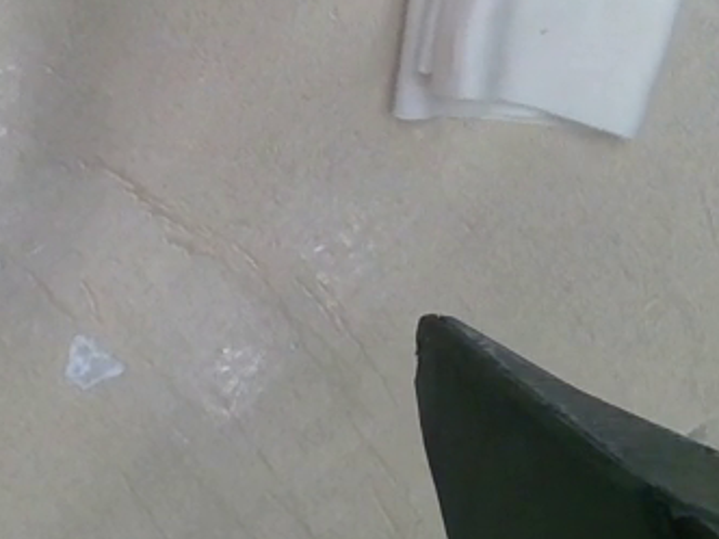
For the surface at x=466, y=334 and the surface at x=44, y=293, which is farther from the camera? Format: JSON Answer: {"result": "surface at x=44, y=293"}
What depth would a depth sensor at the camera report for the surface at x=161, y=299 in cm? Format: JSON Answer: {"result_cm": 27.0}
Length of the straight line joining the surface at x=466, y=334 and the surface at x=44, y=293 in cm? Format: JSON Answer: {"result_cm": 16.6}
